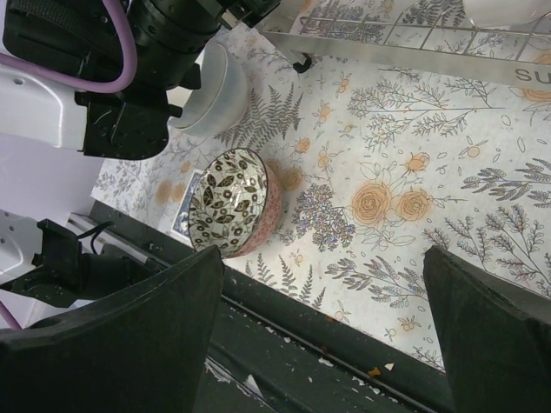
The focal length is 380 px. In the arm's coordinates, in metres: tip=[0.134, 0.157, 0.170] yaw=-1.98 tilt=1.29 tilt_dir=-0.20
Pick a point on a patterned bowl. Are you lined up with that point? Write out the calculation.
Patterned bowl: at (235, 202)
Going straight down, the gripper lands at: (456, 295)
Error right in the image ≈ -0.231 m
Error up in the image ≈ 0.120 m
Image right, in the arm's axes = (cos(yaw), sin(yaw)) = (cos(-1.98), sin(-1.98)) = (-0.398, -0.917)
Image up, in the arm's axes = (-sin(yaw), cos(yaw)) = (0.917, -0.398)
Move = error right × image right + error up × image up = -0.231 × (-0.398, -0.917) + 0.120 × (0.917, -0.398) = (0.202, 0.164) m
New position = tip + move = (0.134, 0.157) + (0.202, 0.164) = (0.336, 0.321) m
Length of the move = √(0.202² + 0.164²) = 0.260 m
Lined up (within 0.02 m)? 0.260 ≥ 0.02, so no
